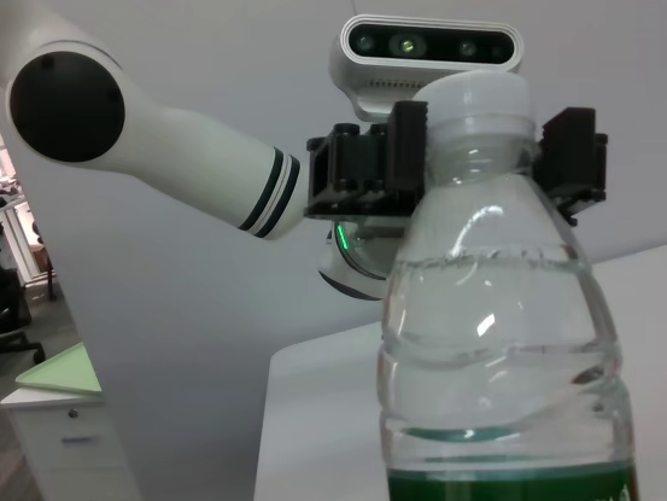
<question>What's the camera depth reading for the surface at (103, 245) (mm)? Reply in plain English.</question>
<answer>Looks like 823 millimetres.</answer>
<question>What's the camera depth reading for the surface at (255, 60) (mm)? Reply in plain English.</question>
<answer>Looks like 787 millimetres.</answer>
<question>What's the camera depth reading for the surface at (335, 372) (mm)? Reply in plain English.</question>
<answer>Looks like 740 millimetres.</answer>
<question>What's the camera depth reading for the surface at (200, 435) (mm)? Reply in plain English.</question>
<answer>Looks like 882 millimetres.</answer>
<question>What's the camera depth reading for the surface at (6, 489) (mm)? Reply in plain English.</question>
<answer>Looks like 2363 millimetres.</answer>
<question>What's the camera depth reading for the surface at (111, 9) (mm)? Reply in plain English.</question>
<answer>Looks like 764 millimetres.</answer>
